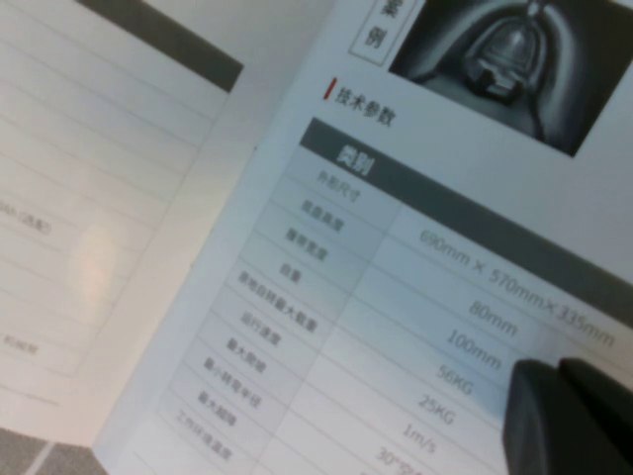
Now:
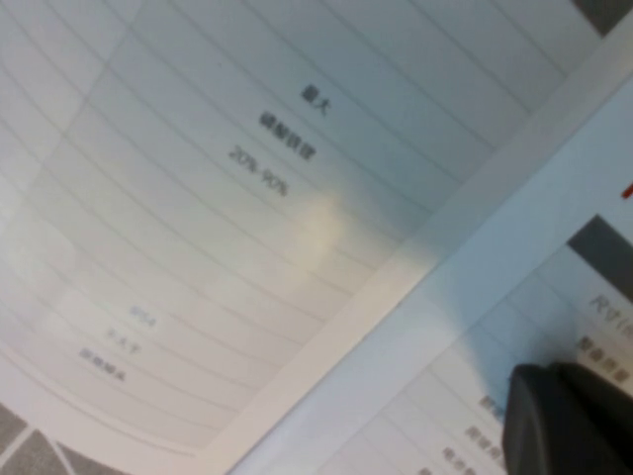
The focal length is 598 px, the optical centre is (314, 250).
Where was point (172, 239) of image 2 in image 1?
out of view
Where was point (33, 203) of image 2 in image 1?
out of view
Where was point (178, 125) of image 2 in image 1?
out of view
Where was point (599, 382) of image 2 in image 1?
on the gripper
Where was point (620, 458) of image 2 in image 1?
on the gripper
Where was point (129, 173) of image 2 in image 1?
out of view
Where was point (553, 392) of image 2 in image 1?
on the gripper
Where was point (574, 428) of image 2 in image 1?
on the gripper
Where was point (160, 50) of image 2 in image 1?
out of view
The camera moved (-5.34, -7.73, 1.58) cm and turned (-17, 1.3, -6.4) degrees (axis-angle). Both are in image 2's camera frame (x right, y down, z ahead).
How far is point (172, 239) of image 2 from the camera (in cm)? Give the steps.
In image 1: out of view, so can't triangulate
Depth by eye ≈ 12.4 cm
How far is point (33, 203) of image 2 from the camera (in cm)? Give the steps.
In image 1: out of view, so can't triangulate
Depth by eye ≈ 13.0 cm
